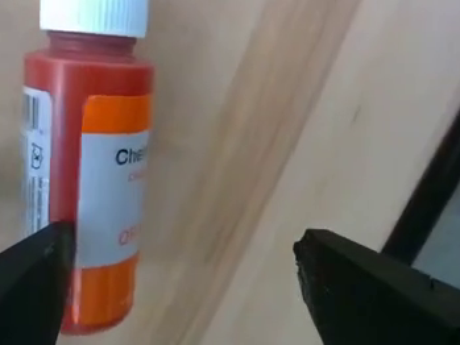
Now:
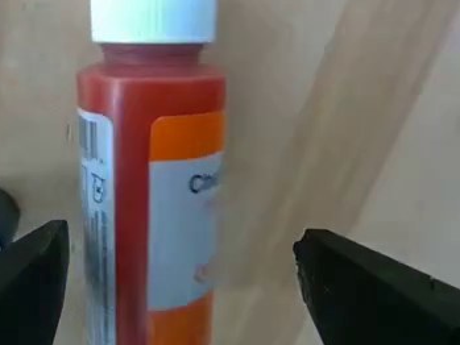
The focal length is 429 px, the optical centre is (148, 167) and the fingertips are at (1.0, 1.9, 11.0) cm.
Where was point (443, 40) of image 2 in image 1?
[340, 47]
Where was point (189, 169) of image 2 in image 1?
[117, 143]
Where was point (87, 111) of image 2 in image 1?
[31, 88]
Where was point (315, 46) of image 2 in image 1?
[234, 47]
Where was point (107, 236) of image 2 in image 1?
[42, 199]
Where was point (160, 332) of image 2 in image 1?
[87, 288]
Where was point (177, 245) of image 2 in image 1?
[104, 210]
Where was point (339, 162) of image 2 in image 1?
[254, 147]
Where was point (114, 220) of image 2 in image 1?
[49, 185]
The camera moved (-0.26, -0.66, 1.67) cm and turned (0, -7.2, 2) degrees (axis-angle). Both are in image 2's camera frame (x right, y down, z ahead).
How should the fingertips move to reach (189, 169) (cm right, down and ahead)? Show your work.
Match in image 1: (117, 143)
Lens distortion: small
Without the rotation = (117, 143) rotated by (0, 7.2, -2) degrees = (170, 143)
Disparity in y = 143 − 169 = -26 px
Pixels from centre = 143 − 167 = -24 px
Depth = (focal length × move down − pixels from centre × move ahead) ÷ disparity = (429 × (-0.66) − (-24) × 1.67) ÷ (-26) = (-283.14 − (-40.08)) ÷ (-26) = -243.06 ÷ (-26) = 9.3 cm
Right of the camera = (x − centre x) × depth ÷ focal length = (189 − 148) × 9.3 ÷ 429 = 0.9 cm
Down from the camera = (y − centre y) × depth ÷ focal length = (169 − 167) × 9.3 ÷ 429 = 0.0 cm
From the fingertips = (right, down, depth) − fingertips = (0.9, 0.0, 9.3) − (1.0, 1.9, 11.0) = (-0.1, -1.9, -1.7) cm
Between the fingers? no
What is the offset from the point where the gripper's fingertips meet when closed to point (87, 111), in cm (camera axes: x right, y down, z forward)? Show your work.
Match in image 1: (31, 88)
Lens distortion: small
Without the rotation = (31, 88) rotated by (0, 7.2, -2) degrees = (85, 93)
Disparity in y = 93 − 111 = -18 px
Pixels from centre = 93 − 167 = -74 px
Depth = (focal length × move down − pixels from centre × move ahead) ÷ disparity = (429 × (-0.66) − (-74) × 1.67) ÷ (-18) = (-283.14 − (-123.58)) ÷ (-18) = -159.56 ÷ (-18) = 8.9 cm
Right of the camera = (x − centre x) × depth ÷ focal length = (87 − 148) × 8.9 ÷ 429 = -1.3 cm
Down from the camera = (y − centre y) × depth ÷ focal length = (111 − 167) × 8.9 ÷ 429 = -1.2 cm
From the fingertips = (right, down, depth) − fingertips = (-1.3, -1.2, 8.9) − (1.0, 1.9, 11.0) = (-2.3, -3.1, -2.1) cm
Between the fingers? no
